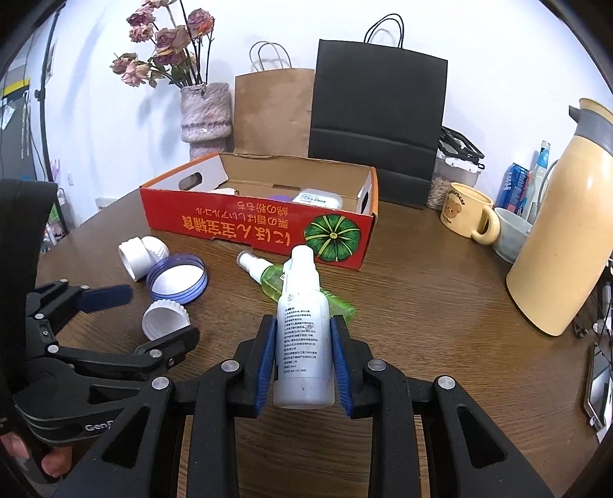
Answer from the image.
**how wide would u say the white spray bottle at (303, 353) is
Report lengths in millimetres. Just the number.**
25

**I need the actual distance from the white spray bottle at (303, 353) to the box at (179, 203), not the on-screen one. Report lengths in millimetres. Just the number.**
258

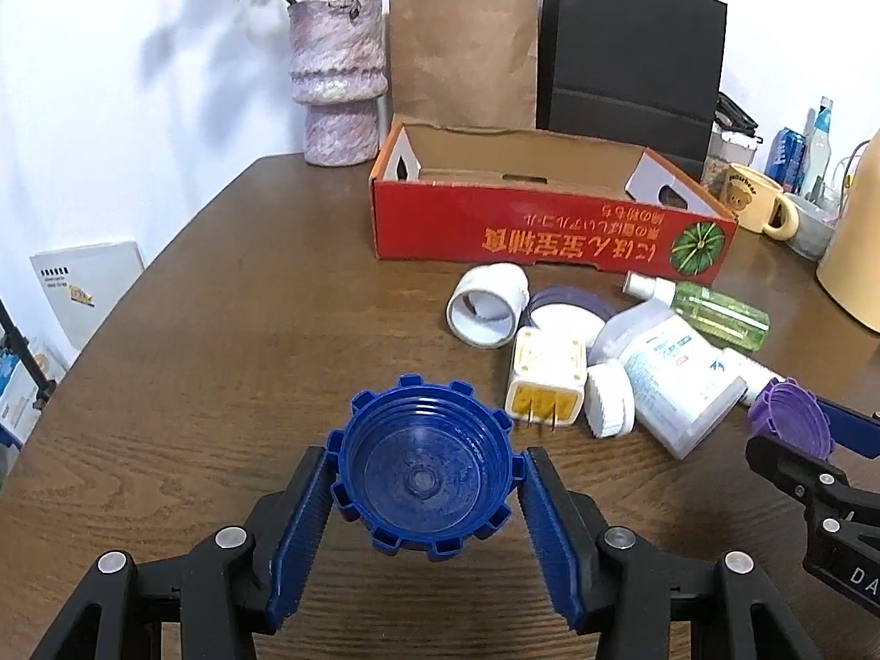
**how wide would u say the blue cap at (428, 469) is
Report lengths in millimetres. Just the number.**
51

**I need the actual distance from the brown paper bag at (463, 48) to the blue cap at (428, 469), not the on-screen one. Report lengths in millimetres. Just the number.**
554

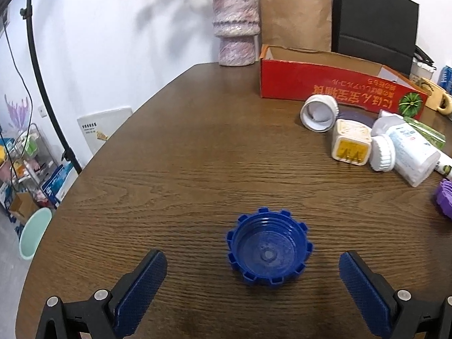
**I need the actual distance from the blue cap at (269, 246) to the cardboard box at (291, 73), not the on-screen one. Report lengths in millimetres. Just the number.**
272

